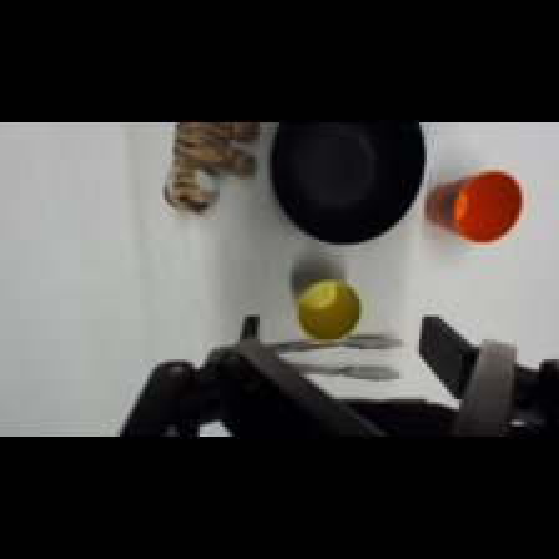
the yellow cup camera distance	0.427m.
depth reading for the black bowl	0.398m.
the yellow cup breadth	0.084m.
camera-to-tiger distance	0.319m.
